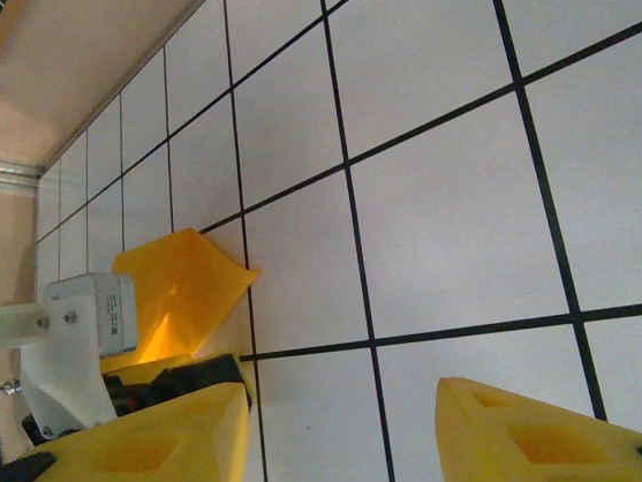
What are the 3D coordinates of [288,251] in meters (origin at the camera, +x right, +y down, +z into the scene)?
(-0.020, 0.007, 0.288)

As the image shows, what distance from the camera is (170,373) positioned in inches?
9.72

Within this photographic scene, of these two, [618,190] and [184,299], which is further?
[184,299]

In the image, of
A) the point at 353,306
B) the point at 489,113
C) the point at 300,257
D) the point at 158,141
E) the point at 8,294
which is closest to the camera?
the point at 489,113

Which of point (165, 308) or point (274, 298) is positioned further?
point (165, 308)

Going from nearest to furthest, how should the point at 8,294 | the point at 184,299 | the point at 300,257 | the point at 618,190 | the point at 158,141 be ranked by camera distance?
the point at 618,190, the point at 300,257, the point at 184,299, the point at 158,141, the point at 8,294

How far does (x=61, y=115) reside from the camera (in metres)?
0.585

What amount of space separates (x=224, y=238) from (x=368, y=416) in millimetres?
170

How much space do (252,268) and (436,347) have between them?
0.146m

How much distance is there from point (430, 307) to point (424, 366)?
0.028m

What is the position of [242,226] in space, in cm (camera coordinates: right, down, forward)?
(-5.5, -1.0, 32.4)

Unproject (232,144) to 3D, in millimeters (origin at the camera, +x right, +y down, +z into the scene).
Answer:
(-66, -72, 341)

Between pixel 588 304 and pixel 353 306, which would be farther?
pixel 353 306

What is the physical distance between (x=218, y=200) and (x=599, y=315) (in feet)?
0.870

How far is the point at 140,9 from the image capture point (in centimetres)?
42.6

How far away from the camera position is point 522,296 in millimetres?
186

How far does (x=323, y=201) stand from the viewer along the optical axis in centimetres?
27.0

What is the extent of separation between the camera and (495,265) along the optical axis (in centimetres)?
19.5

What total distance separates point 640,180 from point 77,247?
1.886 feet

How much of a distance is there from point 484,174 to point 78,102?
53.4cm

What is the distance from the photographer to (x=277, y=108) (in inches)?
12.12

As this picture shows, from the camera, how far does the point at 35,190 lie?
2.451ft

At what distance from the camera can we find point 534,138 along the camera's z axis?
18.7cm
